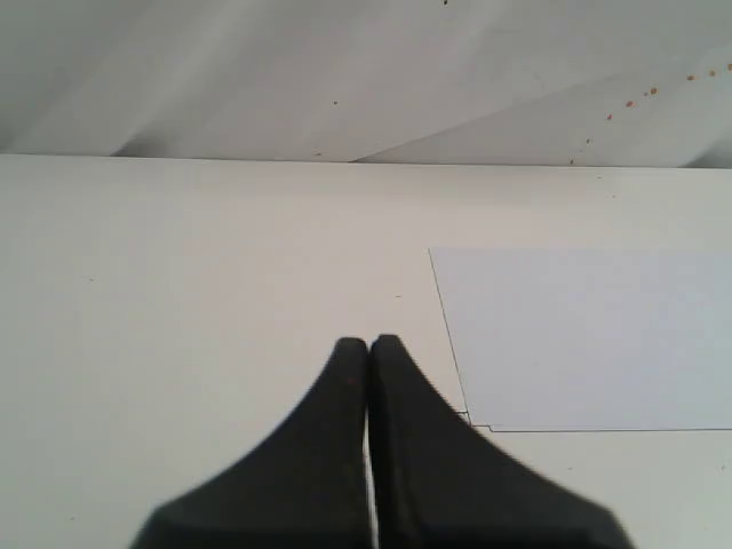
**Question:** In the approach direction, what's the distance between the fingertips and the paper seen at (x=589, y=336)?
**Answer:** The paper seen at (x=589, y=336): 11.3 inches.

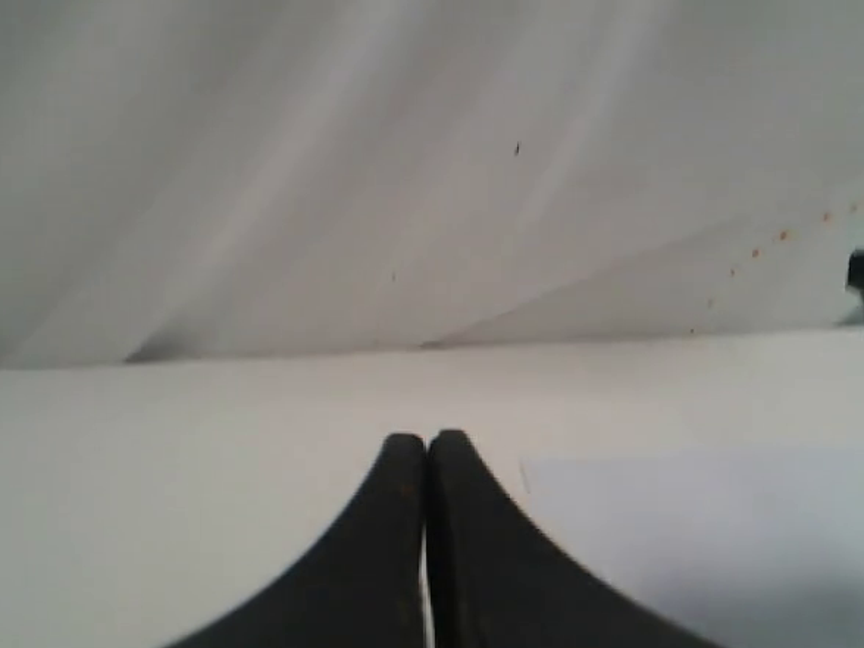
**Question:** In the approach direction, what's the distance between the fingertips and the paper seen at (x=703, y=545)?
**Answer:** The paper seen at (x=703, y=545): 11.0 inches.

